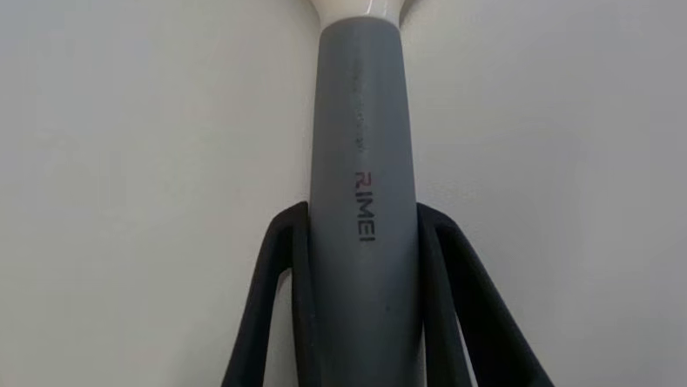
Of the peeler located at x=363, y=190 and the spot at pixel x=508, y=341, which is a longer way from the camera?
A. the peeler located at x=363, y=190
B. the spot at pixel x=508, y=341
A
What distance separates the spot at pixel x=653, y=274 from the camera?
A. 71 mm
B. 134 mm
B
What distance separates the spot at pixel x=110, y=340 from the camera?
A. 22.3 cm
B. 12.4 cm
B
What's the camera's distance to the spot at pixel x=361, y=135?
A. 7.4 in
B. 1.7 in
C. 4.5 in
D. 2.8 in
C
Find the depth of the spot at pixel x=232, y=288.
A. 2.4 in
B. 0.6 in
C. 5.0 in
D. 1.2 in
C
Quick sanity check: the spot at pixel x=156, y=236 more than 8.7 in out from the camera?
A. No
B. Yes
A
